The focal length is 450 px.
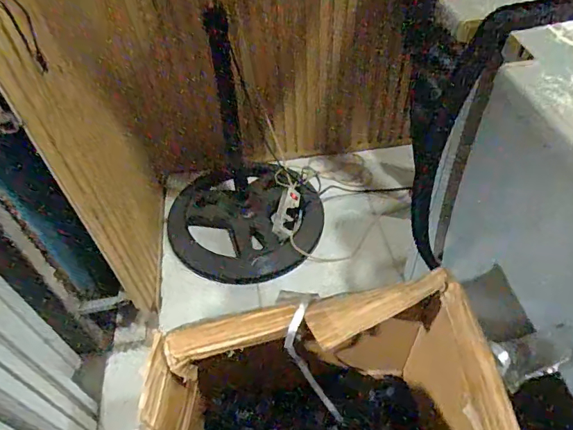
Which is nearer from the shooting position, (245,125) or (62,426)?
(62,426)

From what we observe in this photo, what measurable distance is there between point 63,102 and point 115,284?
1.589ft

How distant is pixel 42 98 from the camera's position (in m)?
0.70

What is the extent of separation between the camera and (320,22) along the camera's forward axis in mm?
1244

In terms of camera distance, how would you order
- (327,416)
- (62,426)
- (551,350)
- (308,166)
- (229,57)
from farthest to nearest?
(308,166) → (229,57) → (62,426) → (327,416) → (551,350)

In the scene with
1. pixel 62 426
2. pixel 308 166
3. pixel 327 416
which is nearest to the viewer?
pixel 327 416

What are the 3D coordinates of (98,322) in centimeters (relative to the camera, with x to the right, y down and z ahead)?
(-45.2, 25.7, 108.2)

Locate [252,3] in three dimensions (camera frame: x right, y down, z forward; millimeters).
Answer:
(-88, -541, 1152)

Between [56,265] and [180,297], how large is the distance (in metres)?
0.44

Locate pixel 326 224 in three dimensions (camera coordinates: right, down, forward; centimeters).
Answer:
(12.2, 2.9, 138.3)

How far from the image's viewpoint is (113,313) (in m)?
1.10

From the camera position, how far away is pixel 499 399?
0.50m

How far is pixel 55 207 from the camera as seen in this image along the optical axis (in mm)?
903

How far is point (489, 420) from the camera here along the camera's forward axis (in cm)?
50.5

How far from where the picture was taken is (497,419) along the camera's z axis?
1.628ft

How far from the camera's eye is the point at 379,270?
1314mm

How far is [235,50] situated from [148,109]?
0.926 ft

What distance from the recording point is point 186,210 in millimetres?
1355

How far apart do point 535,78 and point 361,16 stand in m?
0.86

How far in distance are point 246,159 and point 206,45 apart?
358 mm

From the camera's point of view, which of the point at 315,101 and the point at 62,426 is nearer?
the point at 62,426

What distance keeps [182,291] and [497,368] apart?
992mm

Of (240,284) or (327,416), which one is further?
(240,284)
